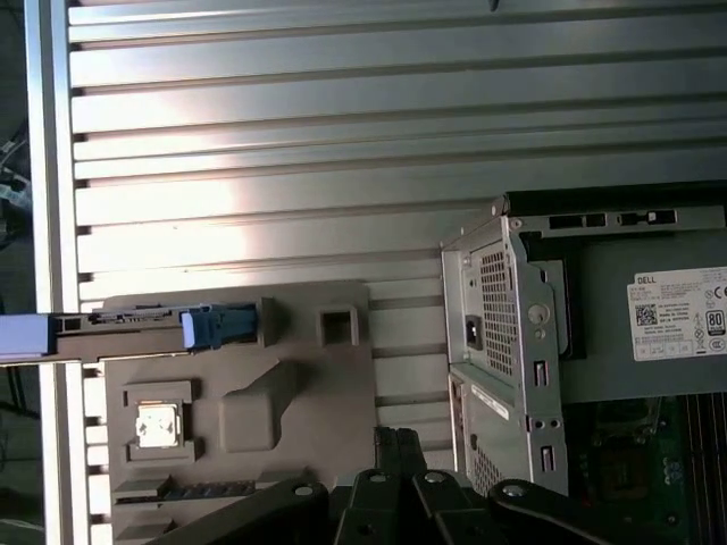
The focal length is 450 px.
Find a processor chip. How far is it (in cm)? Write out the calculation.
Pixel: (157, 420)
Opposite edges: (135, 425), (180, 425)
Apparent size = 180 - 135 = 45 px
Real size ≈ 3.5 cm
Depth = focal length * real size / apparent size = 450 * 3.5 / 45 = 35.0 cm
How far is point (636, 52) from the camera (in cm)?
38.7
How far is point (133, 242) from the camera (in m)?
0.377
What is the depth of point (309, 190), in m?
0.380
